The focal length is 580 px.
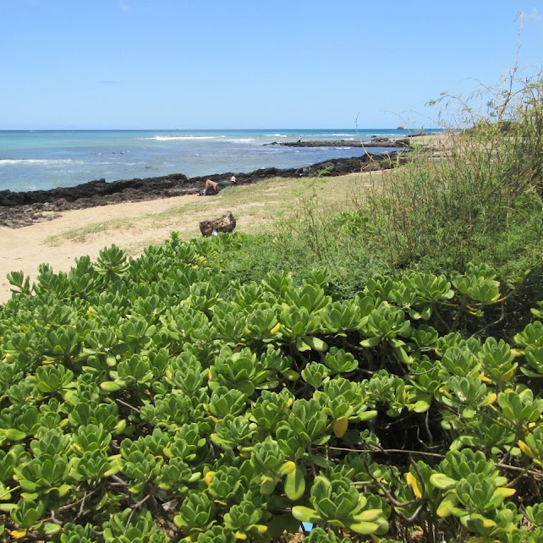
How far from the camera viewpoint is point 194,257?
4.12 meters

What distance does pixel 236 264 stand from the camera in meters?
3.69

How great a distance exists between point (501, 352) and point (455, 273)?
98 centimetres

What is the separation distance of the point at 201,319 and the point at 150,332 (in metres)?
0.22

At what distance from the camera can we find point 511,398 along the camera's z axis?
1.87 m

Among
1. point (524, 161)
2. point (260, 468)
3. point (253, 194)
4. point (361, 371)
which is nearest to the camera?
point (260, 468)

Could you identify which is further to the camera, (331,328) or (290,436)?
(331,328)

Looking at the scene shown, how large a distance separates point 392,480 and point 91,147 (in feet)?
238

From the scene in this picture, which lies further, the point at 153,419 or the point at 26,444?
the point at 26,444

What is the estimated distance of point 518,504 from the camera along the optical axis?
2.12 meters

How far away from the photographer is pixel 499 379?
2.10 m

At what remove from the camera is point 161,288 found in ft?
10.4

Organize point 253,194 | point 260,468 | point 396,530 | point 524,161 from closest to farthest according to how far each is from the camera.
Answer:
1. point 260,468
2. point 396,530
3. point 524,161
4. point 253,194

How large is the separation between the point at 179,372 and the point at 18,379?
0.74 m

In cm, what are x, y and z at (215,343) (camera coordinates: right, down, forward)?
(-23, 30, 242)

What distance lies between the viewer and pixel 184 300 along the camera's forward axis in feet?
9.68

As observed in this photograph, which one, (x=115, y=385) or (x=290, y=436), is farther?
(x=115, y=385)

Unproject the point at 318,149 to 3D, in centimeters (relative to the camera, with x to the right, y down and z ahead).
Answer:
(493, -1286, 6138)

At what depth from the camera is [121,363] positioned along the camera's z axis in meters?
2.20

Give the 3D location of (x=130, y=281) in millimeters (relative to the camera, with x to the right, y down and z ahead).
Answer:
(-871, 60, 3594)

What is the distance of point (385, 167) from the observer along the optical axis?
22.1ft

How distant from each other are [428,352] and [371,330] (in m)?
0.42

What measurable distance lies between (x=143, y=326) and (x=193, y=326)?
0.21m
